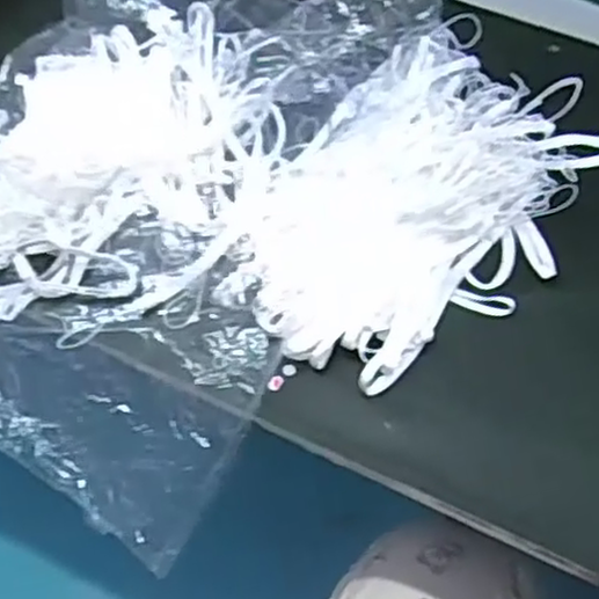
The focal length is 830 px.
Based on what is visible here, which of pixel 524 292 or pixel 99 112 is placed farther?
pixel 99 112

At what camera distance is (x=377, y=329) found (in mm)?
408

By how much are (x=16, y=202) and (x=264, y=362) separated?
0.519 ft

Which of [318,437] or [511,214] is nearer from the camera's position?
[318,437]

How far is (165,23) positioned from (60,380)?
0.22m

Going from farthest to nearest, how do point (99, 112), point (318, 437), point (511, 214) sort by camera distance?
point (99, 112) > point (511, 214) > point (318, 437)

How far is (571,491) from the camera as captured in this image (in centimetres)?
37.0

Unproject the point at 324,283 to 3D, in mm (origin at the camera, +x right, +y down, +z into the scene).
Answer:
(13, -8, 432)

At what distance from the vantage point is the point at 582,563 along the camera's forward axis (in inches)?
13.99

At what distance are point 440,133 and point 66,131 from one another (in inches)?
8.21

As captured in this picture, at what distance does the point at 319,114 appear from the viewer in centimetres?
49.5

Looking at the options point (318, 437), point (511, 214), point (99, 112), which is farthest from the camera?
point (99, 112)

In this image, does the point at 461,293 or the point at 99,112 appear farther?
the point at 99,112

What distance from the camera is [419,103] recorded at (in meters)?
0.47

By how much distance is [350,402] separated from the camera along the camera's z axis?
406mm

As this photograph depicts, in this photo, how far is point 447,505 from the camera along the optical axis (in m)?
0.38

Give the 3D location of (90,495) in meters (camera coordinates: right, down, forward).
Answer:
(-0.103, 0.098, 0.418)

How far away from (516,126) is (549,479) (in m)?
0.19

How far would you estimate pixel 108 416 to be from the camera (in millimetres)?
431

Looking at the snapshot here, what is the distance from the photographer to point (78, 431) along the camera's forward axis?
433 millimetres

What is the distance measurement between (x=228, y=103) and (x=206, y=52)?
36 mm

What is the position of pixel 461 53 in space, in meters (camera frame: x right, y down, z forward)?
(0.093, -0.140, 0.483)

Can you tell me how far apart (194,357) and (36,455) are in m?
0.09
